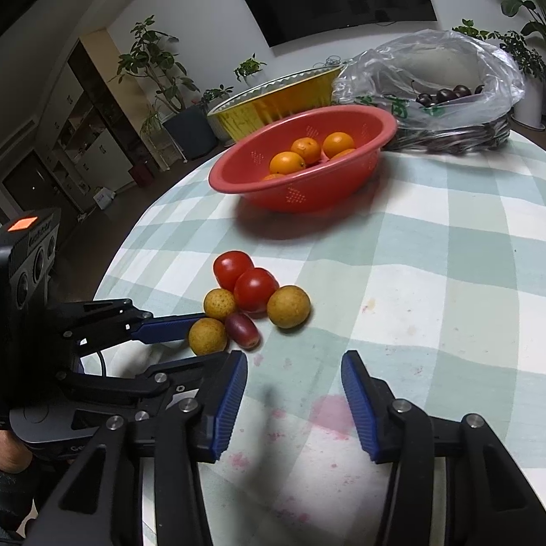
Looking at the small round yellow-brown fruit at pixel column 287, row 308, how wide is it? roughly 1.1 inches
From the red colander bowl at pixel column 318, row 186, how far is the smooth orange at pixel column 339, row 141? roughly 4.3 inches
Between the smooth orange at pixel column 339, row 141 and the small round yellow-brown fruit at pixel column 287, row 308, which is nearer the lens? the small round yellow-brown fruit
